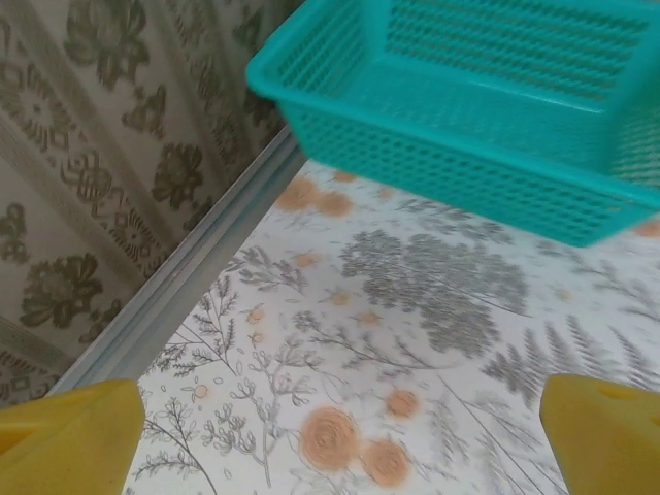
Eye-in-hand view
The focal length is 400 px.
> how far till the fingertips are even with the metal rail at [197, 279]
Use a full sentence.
The gripper's remaining advance to be level with the metal rail at [197, 279] is 0.228 meters.
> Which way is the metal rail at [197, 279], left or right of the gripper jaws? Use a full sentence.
With respect to the fingers, the metal rail at [197, 279] is located on the left.
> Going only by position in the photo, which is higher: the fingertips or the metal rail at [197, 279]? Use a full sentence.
The metal rail at [197, 279] is higher in the photo.
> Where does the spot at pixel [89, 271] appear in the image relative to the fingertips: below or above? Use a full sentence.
In the image, the spot at pixel [89, 271] is above the fingertips.
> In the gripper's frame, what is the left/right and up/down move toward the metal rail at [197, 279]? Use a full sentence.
Aligning the claw with the metal rail at [197, 279] in the gripper's own frame takes 0.119 meters to the left and 0.103 meters down.
